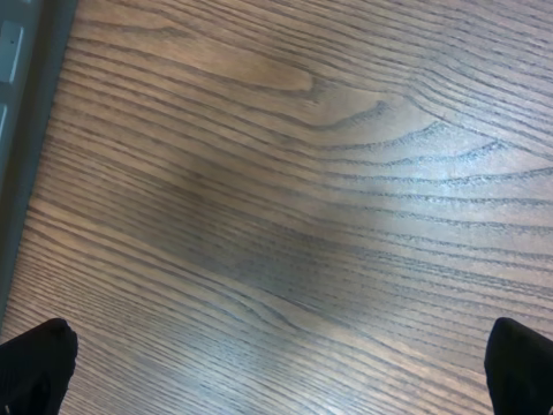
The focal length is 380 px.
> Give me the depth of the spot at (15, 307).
24.3 centimeters.
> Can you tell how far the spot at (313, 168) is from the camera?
20.6 centimeters.
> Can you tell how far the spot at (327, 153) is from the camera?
20.4 centimeters.
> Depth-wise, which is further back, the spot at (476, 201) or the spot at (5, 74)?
The spot at (476, 201).
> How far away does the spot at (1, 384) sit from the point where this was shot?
6.9 centimeters.
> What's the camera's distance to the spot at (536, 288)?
19.9 centimeters.
